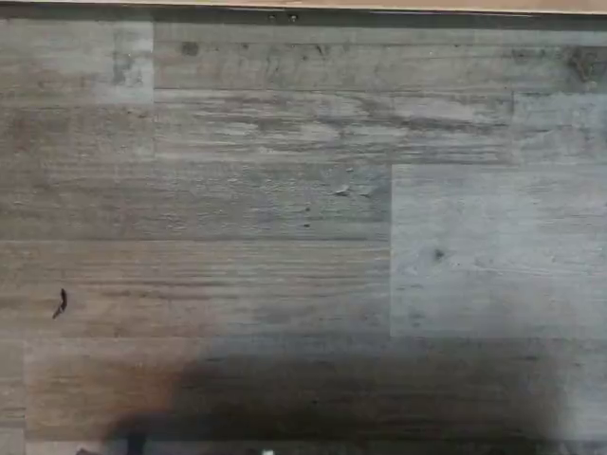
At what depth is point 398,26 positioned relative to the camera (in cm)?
59.3

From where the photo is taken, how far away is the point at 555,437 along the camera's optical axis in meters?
0.621

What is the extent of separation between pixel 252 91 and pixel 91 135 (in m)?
0.173

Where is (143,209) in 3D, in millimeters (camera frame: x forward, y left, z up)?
(600, 176, 29)

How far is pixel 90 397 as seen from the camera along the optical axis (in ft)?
2.002

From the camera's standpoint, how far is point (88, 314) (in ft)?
1.985

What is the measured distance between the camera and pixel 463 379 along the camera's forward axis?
61.5 cm

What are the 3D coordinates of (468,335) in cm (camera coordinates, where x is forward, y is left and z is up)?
(61.2, -16.7, -10.4)

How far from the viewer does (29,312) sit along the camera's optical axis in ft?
1.981

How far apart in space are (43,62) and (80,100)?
0.174 feet

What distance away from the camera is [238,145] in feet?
1.959

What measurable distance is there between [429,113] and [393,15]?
0.106 m

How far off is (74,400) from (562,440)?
0.524 m

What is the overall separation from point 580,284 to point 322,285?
27.3 centimetres

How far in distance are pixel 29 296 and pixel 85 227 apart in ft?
0.307

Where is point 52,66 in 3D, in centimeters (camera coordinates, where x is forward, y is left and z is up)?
(59.0, 26.5, 17.5)

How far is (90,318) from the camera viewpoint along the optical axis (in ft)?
1.986

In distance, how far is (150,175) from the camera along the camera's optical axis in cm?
59.8
